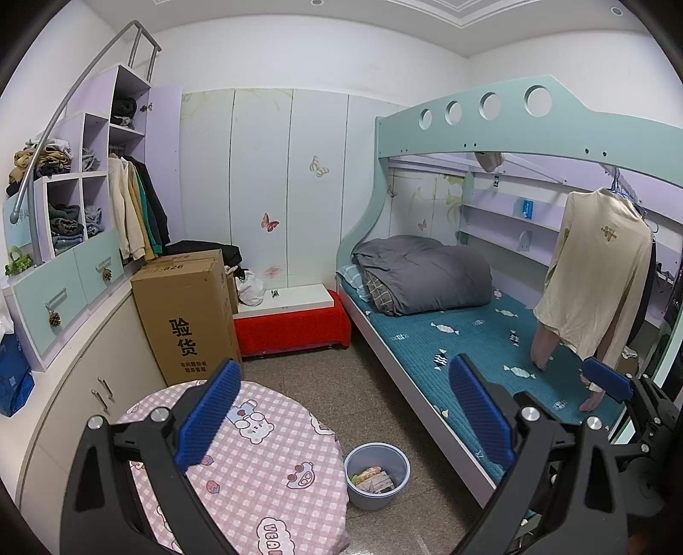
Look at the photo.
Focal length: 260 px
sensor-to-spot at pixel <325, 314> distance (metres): 1.70
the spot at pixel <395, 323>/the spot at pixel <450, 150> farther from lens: spot at pixel <395, 323>
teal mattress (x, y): <478, 342>
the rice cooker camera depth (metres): not in view
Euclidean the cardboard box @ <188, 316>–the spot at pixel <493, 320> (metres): 1.70
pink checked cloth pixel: <256, 461>
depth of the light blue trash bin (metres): 0.87
